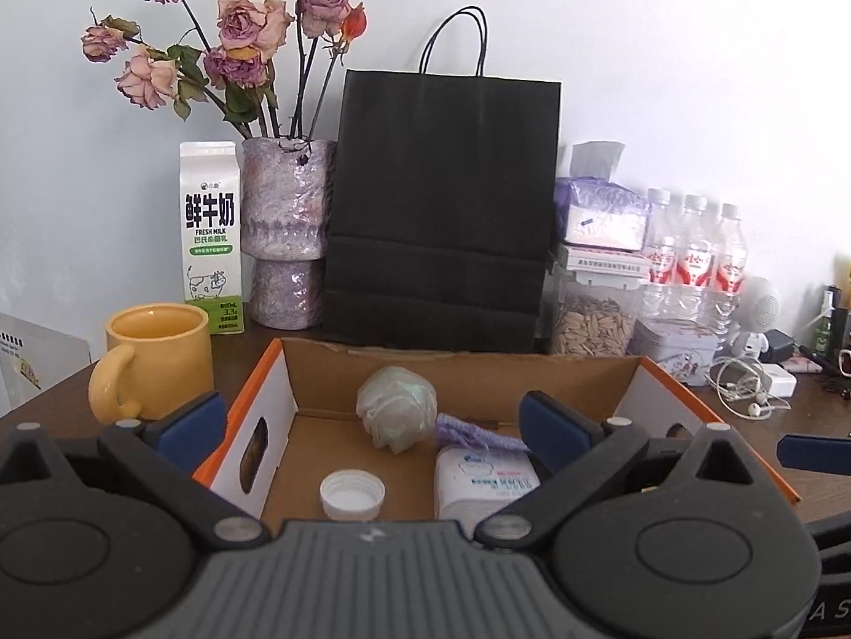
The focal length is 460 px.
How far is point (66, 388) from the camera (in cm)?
36.7
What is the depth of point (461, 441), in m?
0.263
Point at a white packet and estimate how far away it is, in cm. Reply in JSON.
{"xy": [485, 487], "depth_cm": 23.5}
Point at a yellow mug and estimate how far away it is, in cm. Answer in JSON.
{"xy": [156, 361], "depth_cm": 33.1}
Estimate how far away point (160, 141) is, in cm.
67.7
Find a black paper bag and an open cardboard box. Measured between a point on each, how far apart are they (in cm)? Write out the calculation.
Black paper bag: at (442, 204), depth ≈ 50.2 cm
Open cardboard box: at (463, 373), depth ≈ 36.4 cm
Offset across the image ≈ 16.0 cm
Depth offset = 50.2 - 36.4 = 13.8 cm
Distance = sqrt(offset across the image^2 + depth offset^2) = sqrt(16.0^2 + 13.8^2) = 21.1 cm
